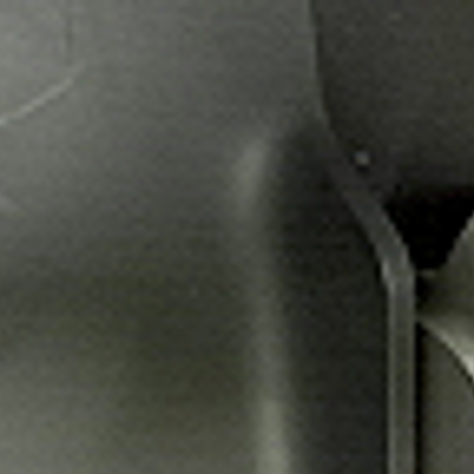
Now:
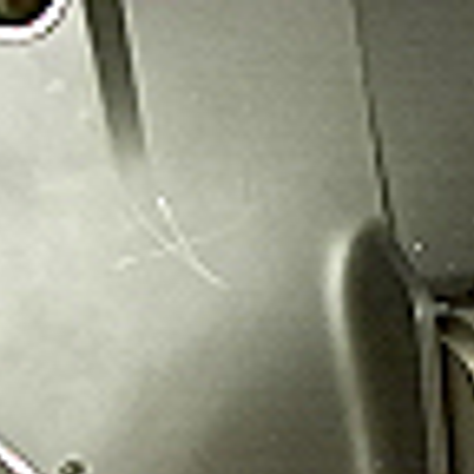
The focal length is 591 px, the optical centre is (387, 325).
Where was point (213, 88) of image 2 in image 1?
out of view
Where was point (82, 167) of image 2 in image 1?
out of view
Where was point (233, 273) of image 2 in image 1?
[52, 195]
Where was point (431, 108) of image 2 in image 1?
out of view
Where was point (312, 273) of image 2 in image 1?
[203, 198]
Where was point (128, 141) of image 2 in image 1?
out of view
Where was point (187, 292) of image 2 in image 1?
out of view
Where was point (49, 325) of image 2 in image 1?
out of view
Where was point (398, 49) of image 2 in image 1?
out of view
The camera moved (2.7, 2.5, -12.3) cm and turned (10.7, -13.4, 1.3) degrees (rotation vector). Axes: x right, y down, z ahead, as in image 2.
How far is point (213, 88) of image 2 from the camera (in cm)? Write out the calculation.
Same point in image 1: out of view, so can't triangulate
Estimated depth ~ 30.6 cm
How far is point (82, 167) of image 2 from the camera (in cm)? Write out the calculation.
Same point in image 1: out of view, so can't triangulate
Estimated depth ~ 28.5 cm
